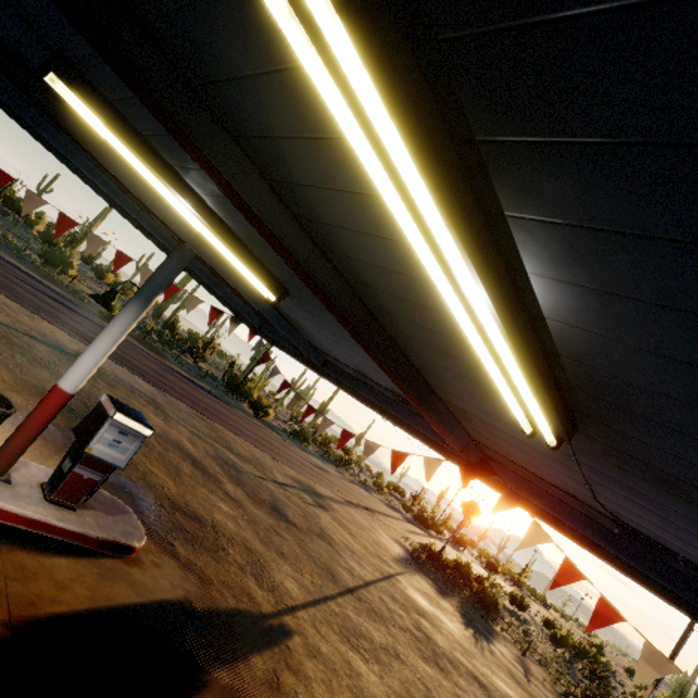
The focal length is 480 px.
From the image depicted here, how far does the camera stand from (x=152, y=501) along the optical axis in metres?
9.36

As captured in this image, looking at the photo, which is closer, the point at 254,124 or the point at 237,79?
the point at 237,79

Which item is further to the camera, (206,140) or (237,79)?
(206,140)

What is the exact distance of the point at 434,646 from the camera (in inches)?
546

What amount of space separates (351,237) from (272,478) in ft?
56.3

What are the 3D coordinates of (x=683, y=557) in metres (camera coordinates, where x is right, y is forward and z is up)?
(2.83, 4.07, -1.76)

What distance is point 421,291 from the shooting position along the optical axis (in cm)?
296

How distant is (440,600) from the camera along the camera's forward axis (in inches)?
830

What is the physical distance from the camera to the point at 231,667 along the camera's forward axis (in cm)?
640

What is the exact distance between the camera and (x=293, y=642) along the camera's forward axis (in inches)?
322

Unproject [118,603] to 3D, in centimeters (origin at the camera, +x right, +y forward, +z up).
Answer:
(-289, 582, -319)

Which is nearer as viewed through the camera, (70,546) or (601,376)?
(601,376)

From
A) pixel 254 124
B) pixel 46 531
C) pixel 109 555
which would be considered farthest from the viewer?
pixel 109 555

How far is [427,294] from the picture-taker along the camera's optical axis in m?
2.94

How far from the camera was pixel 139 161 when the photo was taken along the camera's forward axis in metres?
4.31

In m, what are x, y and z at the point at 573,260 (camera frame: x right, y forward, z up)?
(0.81, 1.75, 0.32)

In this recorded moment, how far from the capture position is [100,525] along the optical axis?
22.2ft

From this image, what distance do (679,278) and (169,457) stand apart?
12.6 m

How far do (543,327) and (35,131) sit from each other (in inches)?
309

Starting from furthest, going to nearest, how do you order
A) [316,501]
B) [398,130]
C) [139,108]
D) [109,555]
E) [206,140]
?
[316,501], [109,555], [139,108], [206,140], [398,130]

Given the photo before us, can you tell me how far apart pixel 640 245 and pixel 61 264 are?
30.1m

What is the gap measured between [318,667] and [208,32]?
9.07m

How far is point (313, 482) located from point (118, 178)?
22386 mm
